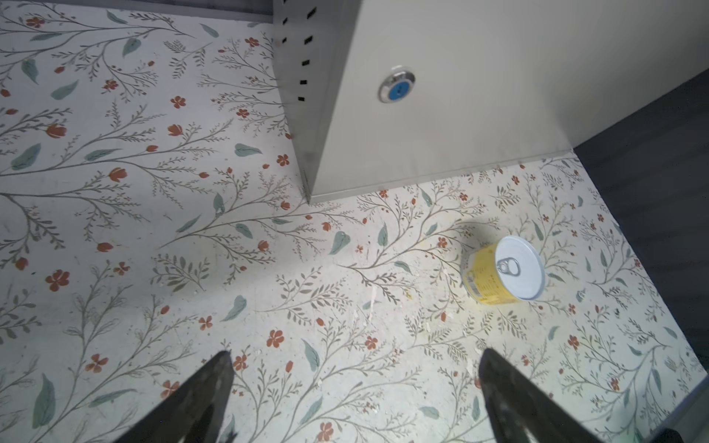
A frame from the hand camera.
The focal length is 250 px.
**Question:** how far till the fingertips are even with the yellow can
I need it in m. Roughly is fine. Leave out the unit.
**Answer:** 0.17

**Question:** Lateral shift needed to align the end effector with the yellow can? I need it in m. Roughly is fine.
**Answer:** right by 0.18

